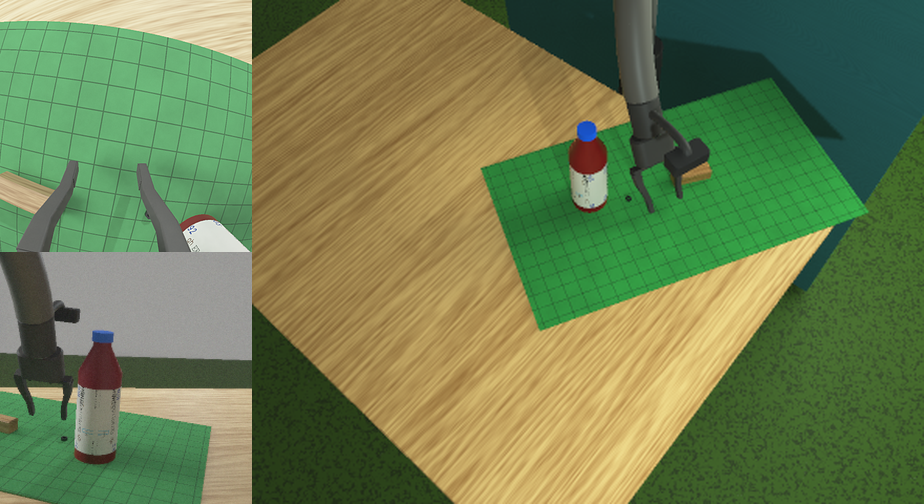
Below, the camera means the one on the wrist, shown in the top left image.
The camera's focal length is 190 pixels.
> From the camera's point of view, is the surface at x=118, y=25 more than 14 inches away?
no
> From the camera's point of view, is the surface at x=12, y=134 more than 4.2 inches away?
yes
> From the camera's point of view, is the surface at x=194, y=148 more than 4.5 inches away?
yes
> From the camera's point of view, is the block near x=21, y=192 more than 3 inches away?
yes
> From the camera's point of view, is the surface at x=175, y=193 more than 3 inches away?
yes
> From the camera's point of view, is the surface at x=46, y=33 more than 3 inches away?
yes
